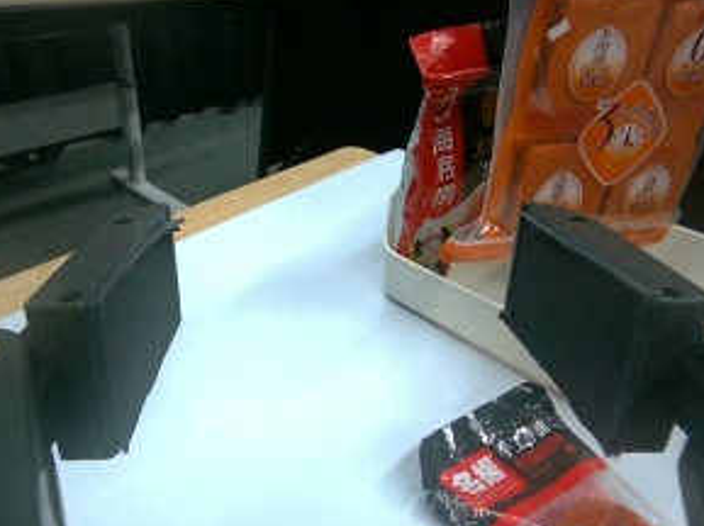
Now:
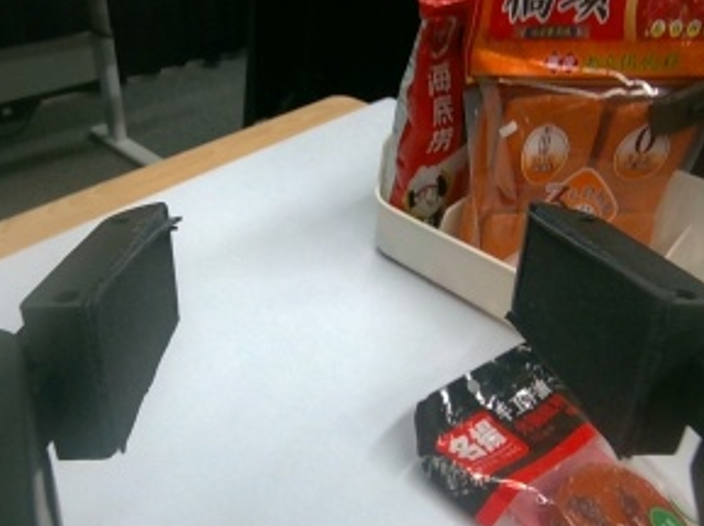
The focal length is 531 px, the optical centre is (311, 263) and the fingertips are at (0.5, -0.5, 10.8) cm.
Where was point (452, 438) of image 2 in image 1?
[455, 473]
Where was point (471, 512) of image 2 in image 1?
out of view
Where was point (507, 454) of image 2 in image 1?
[507, 489]
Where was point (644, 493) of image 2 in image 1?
out of view
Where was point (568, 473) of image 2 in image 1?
[564, 508]
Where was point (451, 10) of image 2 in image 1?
[453, 82]
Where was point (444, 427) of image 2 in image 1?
[447, 463]
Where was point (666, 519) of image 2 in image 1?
out of view
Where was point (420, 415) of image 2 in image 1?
[424, 451]
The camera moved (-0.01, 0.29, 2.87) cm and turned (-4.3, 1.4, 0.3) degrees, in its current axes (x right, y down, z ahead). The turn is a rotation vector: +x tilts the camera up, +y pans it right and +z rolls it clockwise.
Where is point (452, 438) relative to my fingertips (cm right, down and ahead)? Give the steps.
Same point in image 1: (455, 473)
Lens distortion: small
Without the rotation = (455, 473) rotated by (4.3, -1.4, -0.3) degrees = (439, 426)
Parallax in x = 439 - 452 = -13 px
Pixels from centre = 439 - 311 = 128 px
Depth = (focal length * move right - pixels from centre * move ahead) / parallax = (531 * (-0.01) - 128 * 2.87) / (-13) = (-5.31 - 367.36) / (-13) = -372.67 / (-13) = 28.7 cm
Right of the camera = (x - centre x) * depth / focal length = (452 - 311) * 28.7 / 531 = 7.6 cm
Down from the camera = (y - centre y) * depth / focal length = (438 - 263) * 28.7 / 531 = 9.5 cm
From the fingertips = (right, down, depth) - fingertips = (7.6, 9.5, 28.7) - (0.5, -0.5, 10.8) = (7.1, 10.0, 17.9) cm
Between the fingers? no
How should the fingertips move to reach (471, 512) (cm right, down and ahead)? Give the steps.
Same point in image 1: out of view, so can't triangulate
Depth: about 25.3 cm
Right of the camera: about 7.7 cm
Down from the camera: about 12.0 cm
From the fingertips = (right, down, depth) - fingertips = (7.7, 12.0, 25.3) - (0.5, -0.5, 10.8) = (7.2, 12.5, 14.5) cm
Between the fingers? no
